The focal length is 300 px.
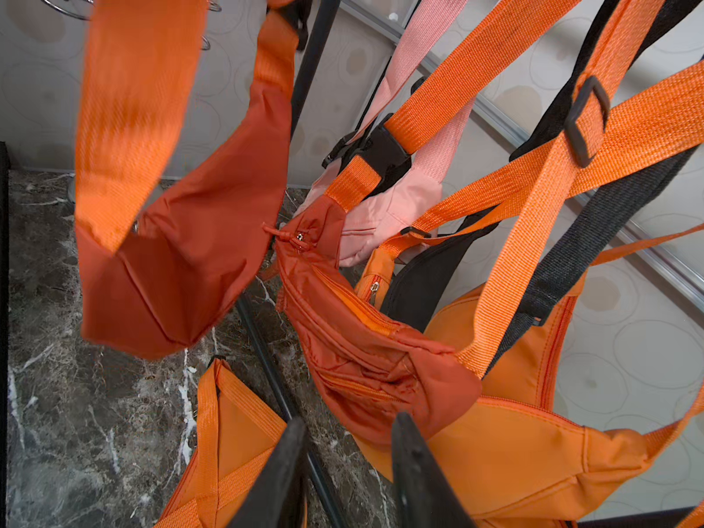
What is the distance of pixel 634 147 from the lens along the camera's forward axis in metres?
0.178

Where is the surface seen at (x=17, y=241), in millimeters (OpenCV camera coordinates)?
(-484, -30, 421)

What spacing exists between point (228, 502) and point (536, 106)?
2.530 ft

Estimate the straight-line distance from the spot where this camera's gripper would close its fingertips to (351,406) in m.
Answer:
0.147

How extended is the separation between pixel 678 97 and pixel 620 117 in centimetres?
2.4

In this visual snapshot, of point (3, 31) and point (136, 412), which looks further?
point (3, 31)

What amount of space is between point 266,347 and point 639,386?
2.067ft

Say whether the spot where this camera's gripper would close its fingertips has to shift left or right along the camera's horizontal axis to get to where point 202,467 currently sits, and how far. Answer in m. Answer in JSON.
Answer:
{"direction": "left", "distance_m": 0.184}

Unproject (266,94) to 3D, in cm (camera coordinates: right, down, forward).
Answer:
(-9.3, -17.1, 31.8)

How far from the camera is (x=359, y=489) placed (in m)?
0.445

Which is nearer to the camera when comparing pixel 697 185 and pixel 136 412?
pixel 136 412

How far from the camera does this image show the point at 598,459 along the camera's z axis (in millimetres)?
191

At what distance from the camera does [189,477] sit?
354mm

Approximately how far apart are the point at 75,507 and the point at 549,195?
49.8cm

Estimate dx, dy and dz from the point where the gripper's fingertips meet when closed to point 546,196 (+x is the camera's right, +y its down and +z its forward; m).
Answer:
(0.107, -0.085, 0.068)

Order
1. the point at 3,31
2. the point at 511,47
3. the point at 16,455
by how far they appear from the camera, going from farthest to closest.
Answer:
1. the point at 3,31
2. the point at 16,455
3. the point at 511,47

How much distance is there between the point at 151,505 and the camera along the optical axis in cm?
33.1

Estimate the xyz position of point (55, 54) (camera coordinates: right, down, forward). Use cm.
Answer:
(-46.2, -30.5, 45.2)

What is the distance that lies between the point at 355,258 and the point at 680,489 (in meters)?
0.637

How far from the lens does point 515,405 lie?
0.225 m

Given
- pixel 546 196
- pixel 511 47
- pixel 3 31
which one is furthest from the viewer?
pixel 3 31

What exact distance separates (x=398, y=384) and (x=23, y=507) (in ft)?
1.290

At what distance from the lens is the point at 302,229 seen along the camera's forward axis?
12.98 inches

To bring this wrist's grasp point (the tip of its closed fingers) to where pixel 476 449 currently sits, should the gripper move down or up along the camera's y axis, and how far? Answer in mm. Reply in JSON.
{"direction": "down", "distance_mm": 87}

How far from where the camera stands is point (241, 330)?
506mm

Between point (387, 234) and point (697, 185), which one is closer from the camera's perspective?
point (387, 234)

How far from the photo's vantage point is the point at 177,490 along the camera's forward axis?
0.340m
